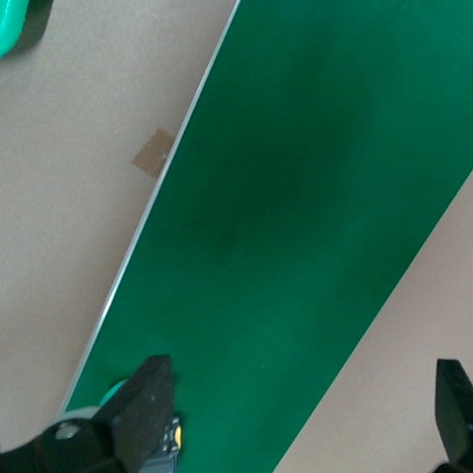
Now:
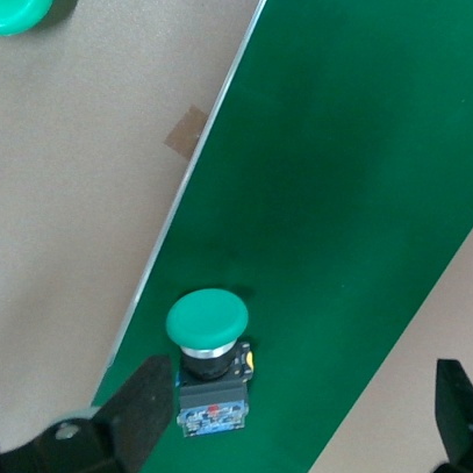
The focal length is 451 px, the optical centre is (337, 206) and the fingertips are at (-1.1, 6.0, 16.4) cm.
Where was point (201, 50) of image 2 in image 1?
[167, 76]
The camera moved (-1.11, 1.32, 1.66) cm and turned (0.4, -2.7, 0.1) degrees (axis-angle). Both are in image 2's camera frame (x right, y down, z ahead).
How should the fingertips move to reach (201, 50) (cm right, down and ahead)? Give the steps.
In image 1: (167, 76)
Lens distortion: small
Without the rotation = (167, 76) rotated by (-0.4, 2.7, -0.1) degrees = (191, 82)
Parallax in y = 82 - 50 = 32 px
Pixels from centre = 82 - 206 = -124 px
Depth = (focal length * move down - pixels from centre * move ahead) / parallax = (451 * 1.32 - (-124) * 1.66) / 32 = (595.32 - (-205.84)) / 32 = 801.16 / 32 = 25.0 cm
Right of the camera = (x - centre x) * depth / focal length = (201 - 337) * 25.0 / 451 = -7.5 cm
Down from the camera = (y - centre y) * depth / focal length = (50 - 206) * 25.0 / 451 = -8.6 cm
From the fingertips = (right, down, depth) - fingertips = (-7.5, -8.6, 25.0) - (-1.1, 6.0, 16.4) = (-6.4, -14.6, 8.6) cm
Between the fingers? no
